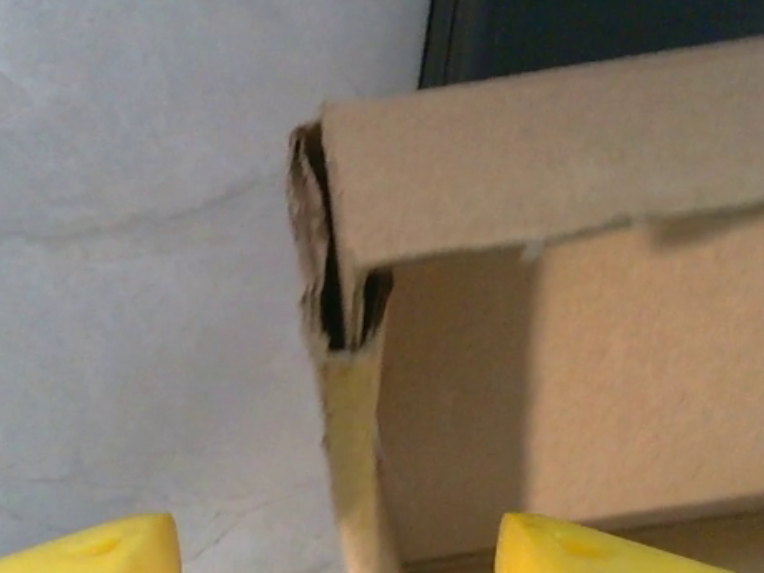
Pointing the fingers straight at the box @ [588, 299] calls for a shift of 4.5 cm to the right and 2.1 cm up.
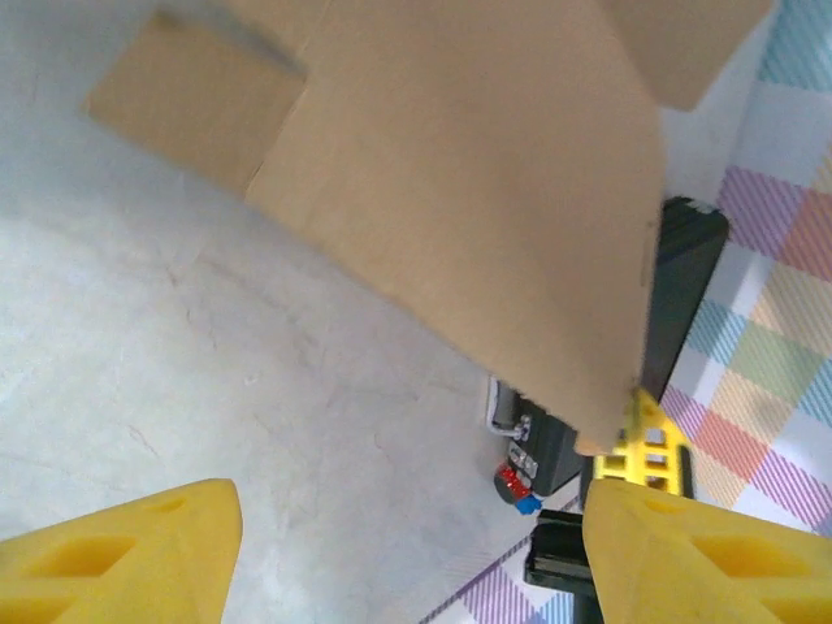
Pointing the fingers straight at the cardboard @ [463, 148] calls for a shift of 1.9 cm to the right and 4.5 cm up.
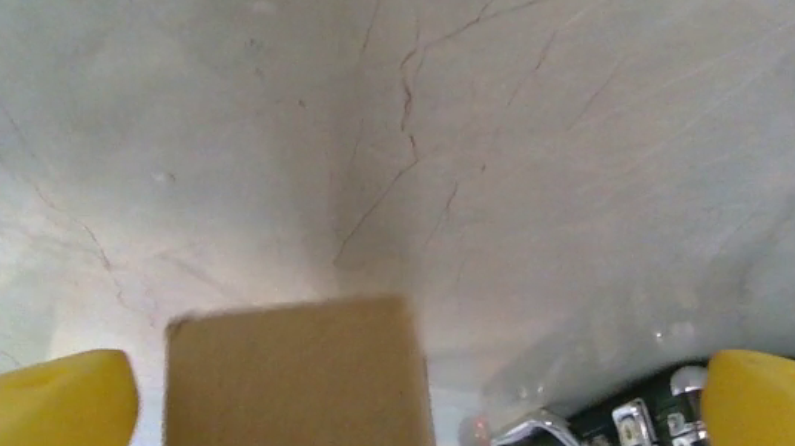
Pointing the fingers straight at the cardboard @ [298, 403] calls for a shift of 1.9 cm to the left and 0.2 cm down.
